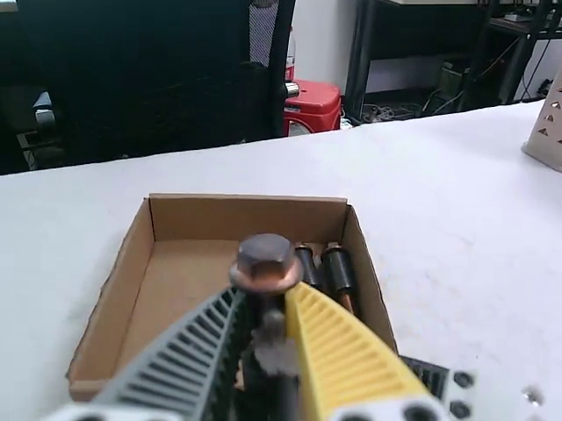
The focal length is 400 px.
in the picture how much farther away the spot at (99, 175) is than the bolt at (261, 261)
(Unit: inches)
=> 10.7
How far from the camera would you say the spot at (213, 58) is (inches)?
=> 26.7
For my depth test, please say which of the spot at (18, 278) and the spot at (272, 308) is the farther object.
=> spot at (18, 278)
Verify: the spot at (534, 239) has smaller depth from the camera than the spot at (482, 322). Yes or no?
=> No.
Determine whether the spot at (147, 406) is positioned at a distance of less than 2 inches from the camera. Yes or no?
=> No.
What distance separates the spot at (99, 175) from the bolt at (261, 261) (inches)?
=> 12.8
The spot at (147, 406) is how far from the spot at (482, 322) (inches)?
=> 9.5
